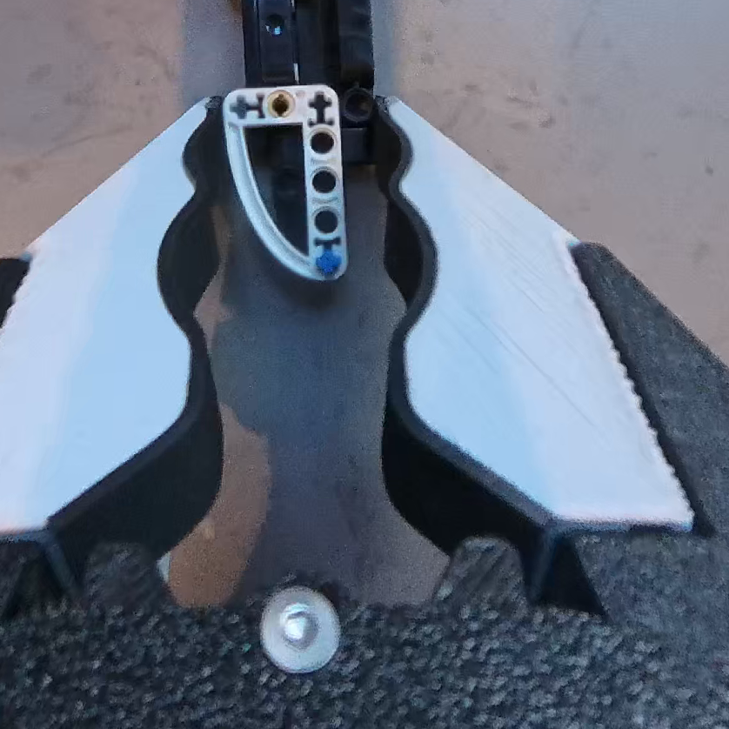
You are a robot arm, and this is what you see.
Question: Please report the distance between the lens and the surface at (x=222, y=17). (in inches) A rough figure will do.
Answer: 5

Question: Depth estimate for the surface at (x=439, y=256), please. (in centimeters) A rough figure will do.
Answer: 9

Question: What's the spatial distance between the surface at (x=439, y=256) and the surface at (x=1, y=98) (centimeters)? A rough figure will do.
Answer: 11

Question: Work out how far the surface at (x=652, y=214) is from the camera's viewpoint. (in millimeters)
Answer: 153

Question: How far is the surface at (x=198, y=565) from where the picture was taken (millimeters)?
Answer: 160

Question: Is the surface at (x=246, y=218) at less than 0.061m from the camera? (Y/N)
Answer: N

